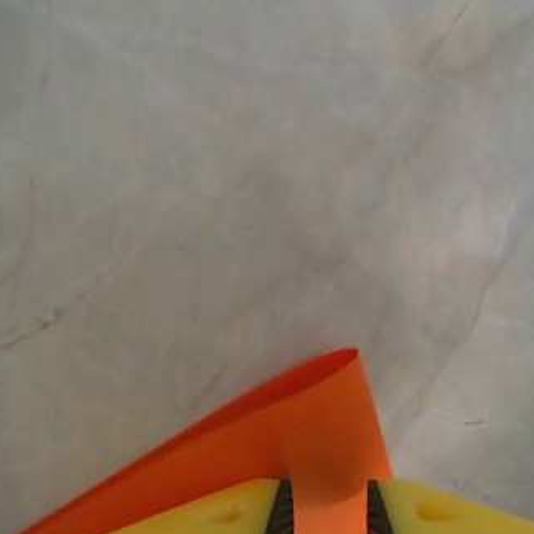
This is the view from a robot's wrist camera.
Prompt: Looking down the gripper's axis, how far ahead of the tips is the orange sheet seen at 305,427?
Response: 0.7 centimetres.

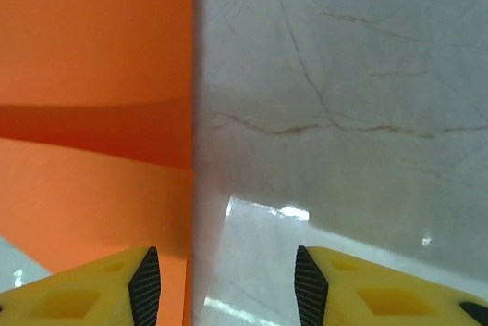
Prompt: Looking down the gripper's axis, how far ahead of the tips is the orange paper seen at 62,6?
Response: 4.7 centimetres.

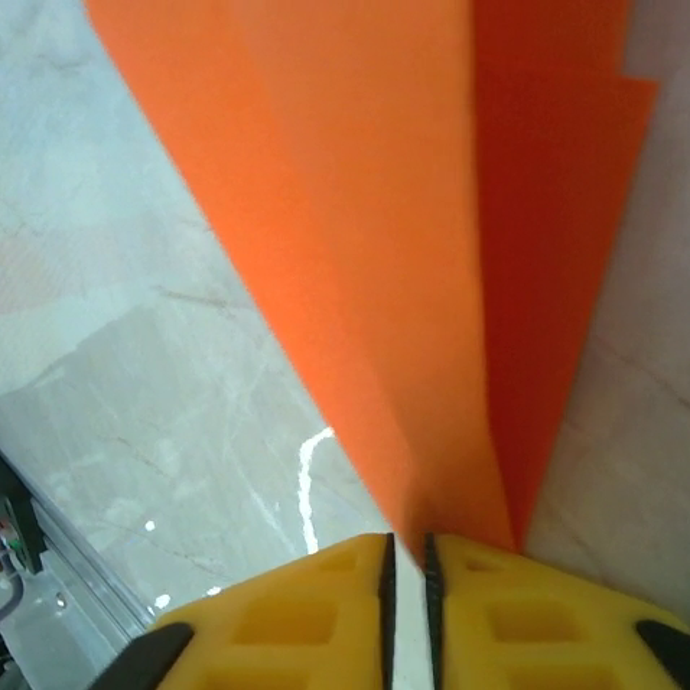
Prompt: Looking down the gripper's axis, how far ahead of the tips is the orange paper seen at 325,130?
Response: 1.0 centimetres.

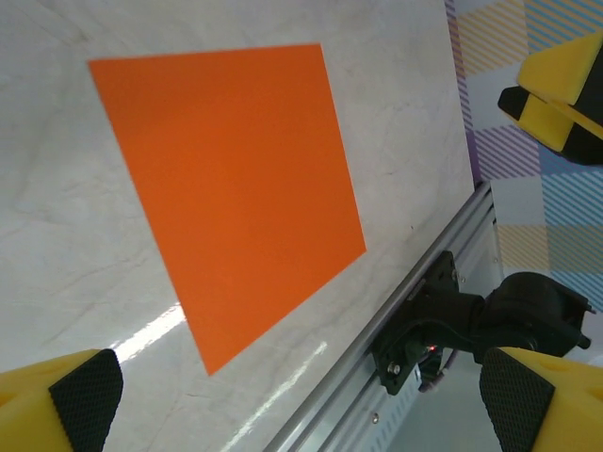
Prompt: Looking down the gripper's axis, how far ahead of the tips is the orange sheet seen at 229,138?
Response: 17.2 centimetres.

